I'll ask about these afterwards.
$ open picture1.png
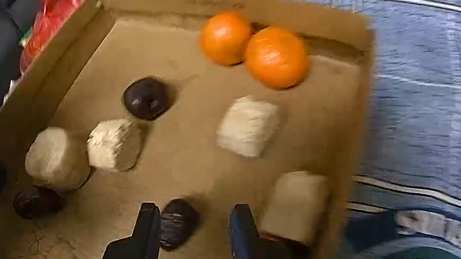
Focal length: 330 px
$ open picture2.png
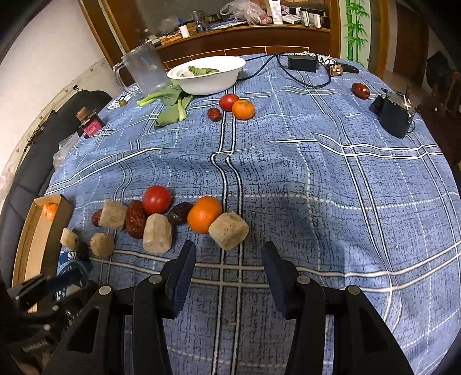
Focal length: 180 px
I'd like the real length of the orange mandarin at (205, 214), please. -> about 3.4 cm
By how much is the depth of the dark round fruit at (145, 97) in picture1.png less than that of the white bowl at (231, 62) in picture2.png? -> 9.6 cm
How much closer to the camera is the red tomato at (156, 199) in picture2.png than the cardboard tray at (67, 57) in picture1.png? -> 6.6 cm
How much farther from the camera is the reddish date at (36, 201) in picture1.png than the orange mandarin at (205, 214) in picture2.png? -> 3.3 cm
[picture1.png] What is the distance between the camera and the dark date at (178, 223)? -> about 15.4 cm
